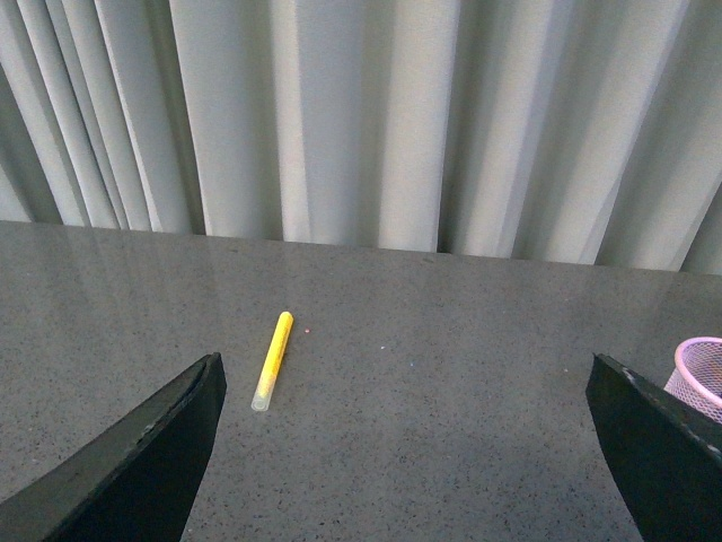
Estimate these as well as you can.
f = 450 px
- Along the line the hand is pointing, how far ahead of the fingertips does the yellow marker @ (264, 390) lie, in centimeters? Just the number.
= 23.0
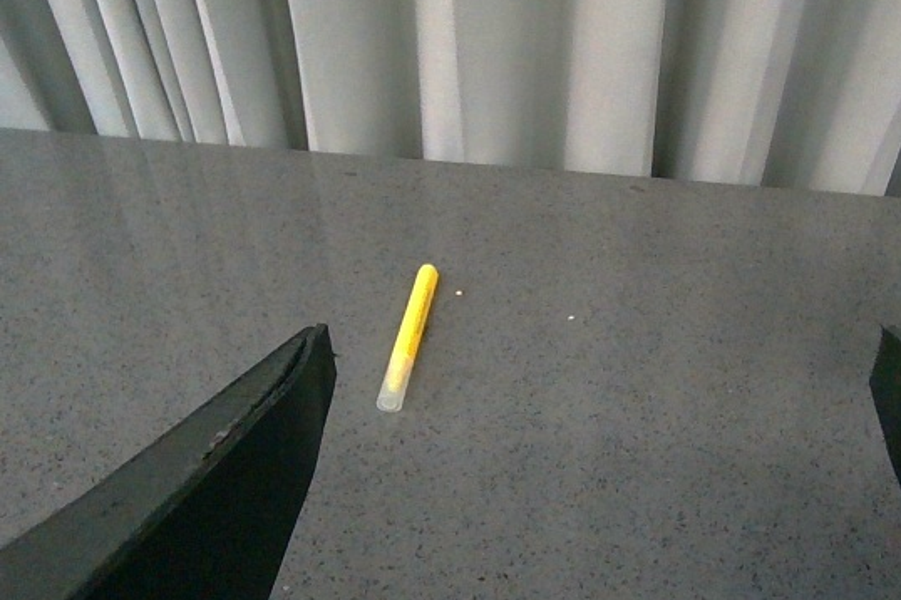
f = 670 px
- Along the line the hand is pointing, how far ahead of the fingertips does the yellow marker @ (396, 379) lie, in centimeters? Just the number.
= 23.1
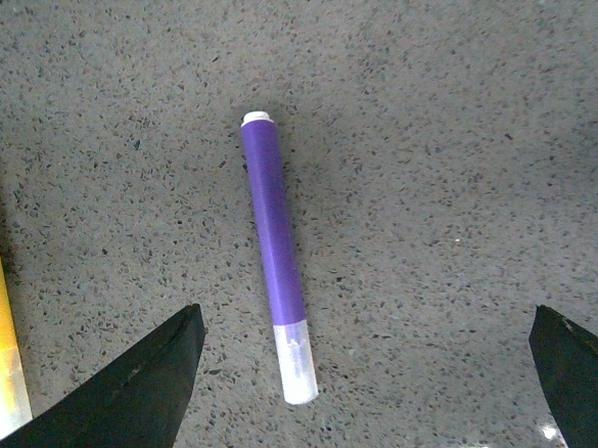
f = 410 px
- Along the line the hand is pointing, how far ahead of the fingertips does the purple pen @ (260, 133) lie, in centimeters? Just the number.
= 10.6
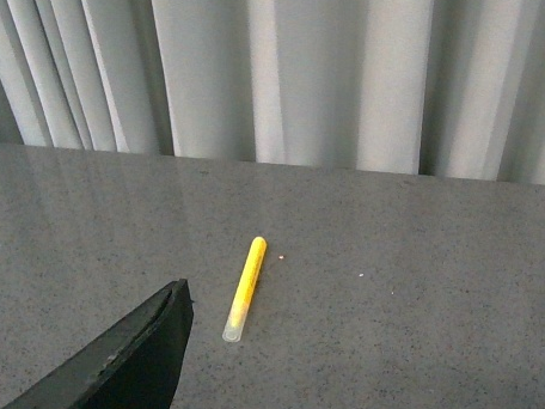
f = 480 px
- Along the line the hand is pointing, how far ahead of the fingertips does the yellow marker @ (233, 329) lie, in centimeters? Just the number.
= 22.3
